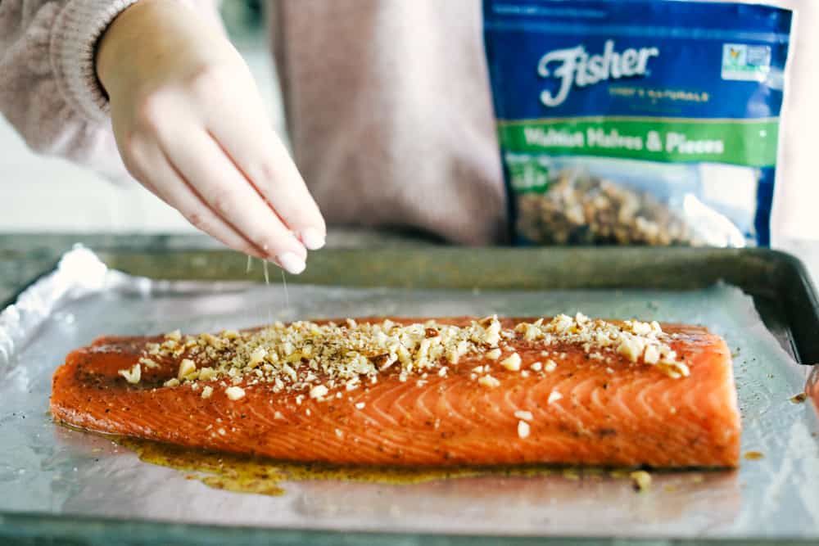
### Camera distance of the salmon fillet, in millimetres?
611 mm

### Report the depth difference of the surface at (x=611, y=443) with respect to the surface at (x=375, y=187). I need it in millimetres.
-291 mm

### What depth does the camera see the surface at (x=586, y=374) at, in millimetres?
606 mm

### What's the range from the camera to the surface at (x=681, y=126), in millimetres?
776 mm

